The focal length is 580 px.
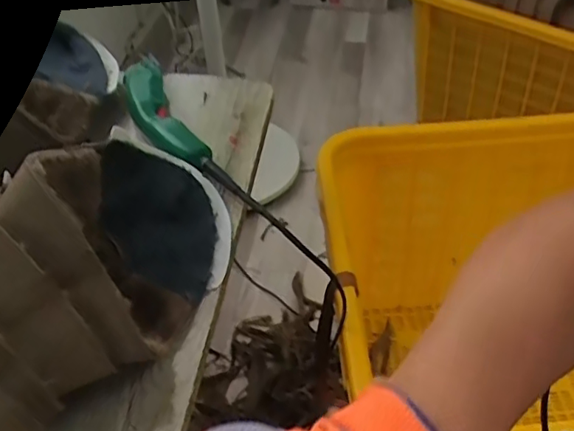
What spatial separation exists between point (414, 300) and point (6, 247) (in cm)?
87.8

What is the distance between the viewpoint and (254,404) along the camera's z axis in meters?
1.004

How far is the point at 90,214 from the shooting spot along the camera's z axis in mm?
494

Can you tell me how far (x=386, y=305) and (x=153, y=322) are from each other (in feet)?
2.396

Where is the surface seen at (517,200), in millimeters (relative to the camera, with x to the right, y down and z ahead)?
(427, -28, 1079)

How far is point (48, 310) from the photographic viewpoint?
386 mm

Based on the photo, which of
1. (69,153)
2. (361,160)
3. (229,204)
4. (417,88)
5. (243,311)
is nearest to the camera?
(69,153)

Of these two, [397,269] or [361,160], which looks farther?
[397,269]

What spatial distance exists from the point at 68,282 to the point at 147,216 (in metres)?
0.151

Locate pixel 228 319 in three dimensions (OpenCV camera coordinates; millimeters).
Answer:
(-120, 211, 1189)

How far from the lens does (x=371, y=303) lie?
1.147 metres

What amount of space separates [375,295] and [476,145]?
14.16 inches

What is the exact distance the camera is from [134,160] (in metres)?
0.543

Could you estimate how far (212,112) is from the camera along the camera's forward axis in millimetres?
747

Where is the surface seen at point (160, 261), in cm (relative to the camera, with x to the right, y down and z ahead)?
(-11.6, 4.2, 53.3)

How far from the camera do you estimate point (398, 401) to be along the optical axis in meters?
0.232

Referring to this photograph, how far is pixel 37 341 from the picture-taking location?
1.255ft

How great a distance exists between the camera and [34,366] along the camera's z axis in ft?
1.256

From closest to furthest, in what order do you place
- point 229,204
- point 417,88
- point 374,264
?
1. point 229,204
2. point 374,264
3. point 417,88

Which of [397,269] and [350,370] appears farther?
[397,269]

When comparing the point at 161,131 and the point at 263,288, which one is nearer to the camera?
the point at 161,131

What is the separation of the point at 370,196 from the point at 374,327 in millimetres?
295

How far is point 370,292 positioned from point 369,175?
0.981 ft
